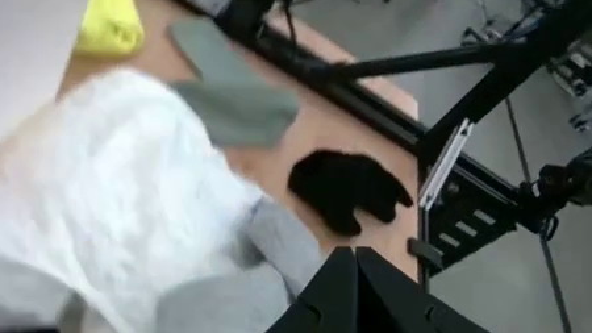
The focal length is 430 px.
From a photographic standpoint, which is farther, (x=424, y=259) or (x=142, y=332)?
(x=424, y=259)

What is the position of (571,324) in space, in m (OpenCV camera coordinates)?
(1.621, 0.926, 2.381)

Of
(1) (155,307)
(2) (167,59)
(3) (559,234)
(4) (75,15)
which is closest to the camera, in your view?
(1) (155,307)

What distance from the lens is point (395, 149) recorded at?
71.2 cm

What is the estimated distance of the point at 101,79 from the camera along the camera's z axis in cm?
44.8

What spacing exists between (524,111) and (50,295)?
4791 millimetres

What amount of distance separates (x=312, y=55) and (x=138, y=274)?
50.8 cm

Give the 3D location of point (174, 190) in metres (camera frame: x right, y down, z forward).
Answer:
(-0.099, 0.020, 0.352)

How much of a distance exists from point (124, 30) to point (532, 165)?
3.747m

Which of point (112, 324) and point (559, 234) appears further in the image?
point (559, 234)

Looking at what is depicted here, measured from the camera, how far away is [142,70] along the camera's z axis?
20.60 inches

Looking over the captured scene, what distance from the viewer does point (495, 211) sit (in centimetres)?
76.8

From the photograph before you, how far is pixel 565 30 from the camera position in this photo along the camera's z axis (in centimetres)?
54.5

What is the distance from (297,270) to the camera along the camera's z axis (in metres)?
0.341

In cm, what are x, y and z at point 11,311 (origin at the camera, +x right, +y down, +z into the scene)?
(-18.3, 9.3, 27.4)

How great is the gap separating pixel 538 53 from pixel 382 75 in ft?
0.714

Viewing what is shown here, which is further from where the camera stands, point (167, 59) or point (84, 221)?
point (167, 59)

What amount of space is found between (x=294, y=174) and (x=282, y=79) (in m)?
0.193

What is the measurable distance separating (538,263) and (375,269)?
3.006 metres

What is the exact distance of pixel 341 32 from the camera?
3.111m

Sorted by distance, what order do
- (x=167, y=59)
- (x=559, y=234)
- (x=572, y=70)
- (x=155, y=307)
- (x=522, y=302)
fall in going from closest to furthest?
(x=155, y=307)
(x=167, y=59)
(x=522, y=302)
(x=559, y=234)
(x=572, y=70)

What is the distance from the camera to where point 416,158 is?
72.8 centimetres

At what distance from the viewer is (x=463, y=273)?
85.48 inches
